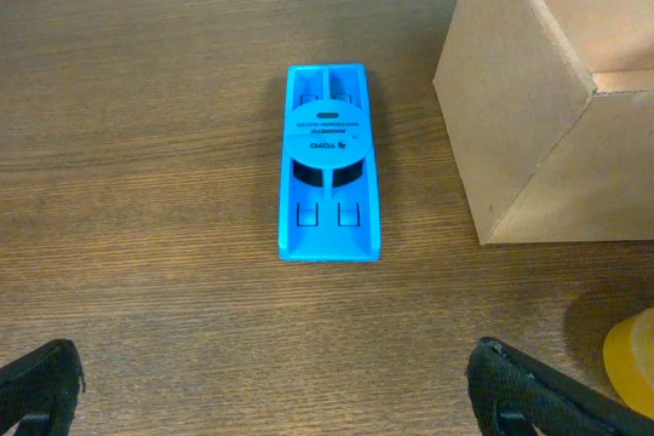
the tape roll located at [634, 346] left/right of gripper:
right
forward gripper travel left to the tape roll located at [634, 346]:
0.051 m
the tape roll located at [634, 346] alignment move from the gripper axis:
right by 0.148 m; down by 0.046 m
